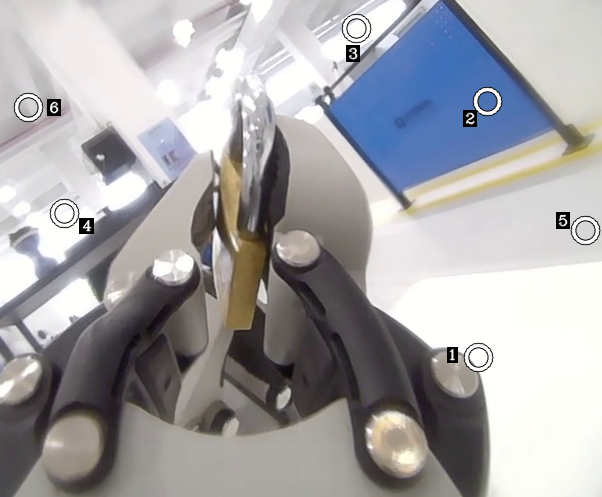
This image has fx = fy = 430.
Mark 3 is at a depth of 5.8 m.
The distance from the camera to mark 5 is 1.7 m.
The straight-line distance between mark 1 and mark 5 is 1.5 m.
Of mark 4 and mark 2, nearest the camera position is mark 2.
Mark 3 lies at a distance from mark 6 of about 4.5 m.
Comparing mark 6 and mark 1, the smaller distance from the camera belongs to mark 1.
